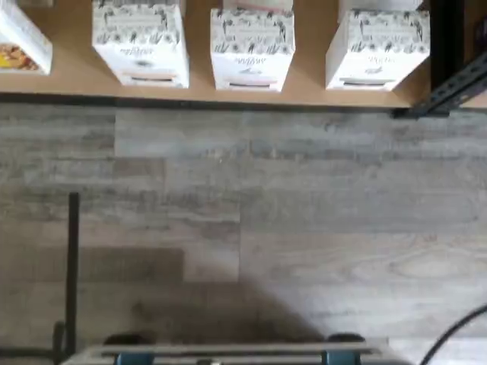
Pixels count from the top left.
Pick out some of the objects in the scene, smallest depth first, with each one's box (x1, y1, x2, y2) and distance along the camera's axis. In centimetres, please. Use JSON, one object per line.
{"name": "white food box", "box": [93, 0, 189, 88], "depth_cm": 65.9}
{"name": "white food box", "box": [211, 9, 296, 92], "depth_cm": 66.1}
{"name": "white food box", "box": [326, 10, 431, 90], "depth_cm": 66.2}
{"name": "white food box", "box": [0, 0, 53, 75], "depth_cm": 73.1}

